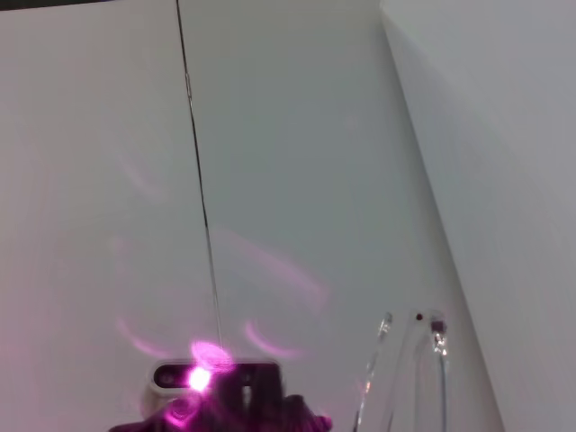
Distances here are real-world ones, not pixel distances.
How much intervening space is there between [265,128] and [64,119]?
12.11 inches

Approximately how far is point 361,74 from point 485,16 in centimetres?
28.7

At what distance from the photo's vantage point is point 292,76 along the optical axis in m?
0.919

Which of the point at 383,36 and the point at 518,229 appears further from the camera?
the point at 383,36

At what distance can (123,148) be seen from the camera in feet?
2.746

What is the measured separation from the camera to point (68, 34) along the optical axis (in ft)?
2.885

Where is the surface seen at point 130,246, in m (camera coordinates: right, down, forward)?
(-0.237, 0.042, 0.790)

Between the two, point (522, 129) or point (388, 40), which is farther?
point (388, 40)

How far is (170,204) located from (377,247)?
320 mm

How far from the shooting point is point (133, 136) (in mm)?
845

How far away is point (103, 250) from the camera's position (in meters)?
0.785

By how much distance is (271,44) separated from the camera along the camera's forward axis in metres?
0.933

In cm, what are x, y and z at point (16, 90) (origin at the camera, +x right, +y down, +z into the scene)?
(-42.3, -19.4, 84.0)

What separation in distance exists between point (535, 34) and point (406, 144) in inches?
12.77

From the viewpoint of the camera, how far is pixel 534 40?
60.5cm

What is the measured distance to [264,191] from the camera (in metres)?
0.842
